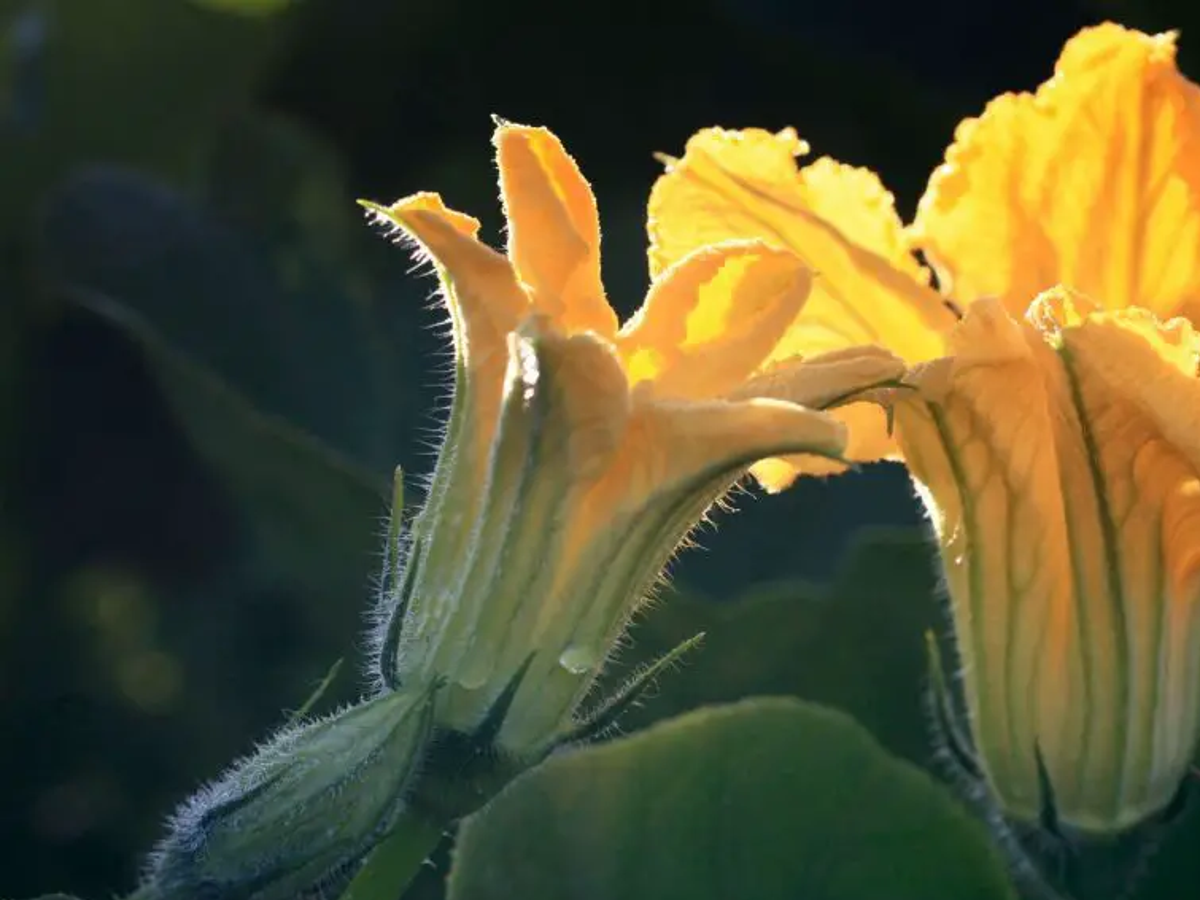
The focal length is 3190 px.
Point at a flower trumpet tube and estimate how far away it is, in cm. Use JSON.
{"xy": [1092, 390], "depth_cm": 38.3}
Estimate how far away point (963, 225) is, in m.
0.426
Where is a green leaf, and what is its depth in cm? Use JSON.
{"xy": [728, 827], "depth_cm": 43.3}
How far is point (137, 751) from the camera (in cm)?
52.3
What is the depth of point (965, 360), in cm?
38.6
